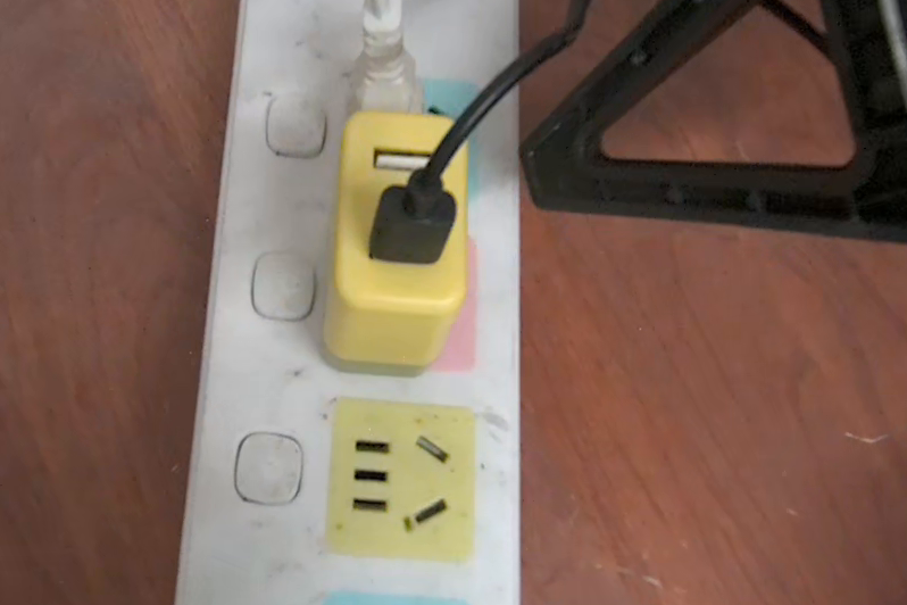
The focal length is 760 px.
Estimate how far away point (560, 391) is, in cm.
21.6
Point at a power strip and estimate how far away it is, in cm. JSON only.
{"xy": [267, 565], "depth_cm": 17.1}
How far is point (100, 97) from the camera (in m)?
0.231
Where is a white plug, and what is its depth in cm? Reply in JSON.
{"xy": [384, 57], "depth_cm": 17.4}
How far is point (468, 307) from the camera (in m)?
0.189
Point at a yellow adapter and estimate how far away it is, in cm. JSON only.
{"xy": [396, 268], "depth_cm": 15.6}
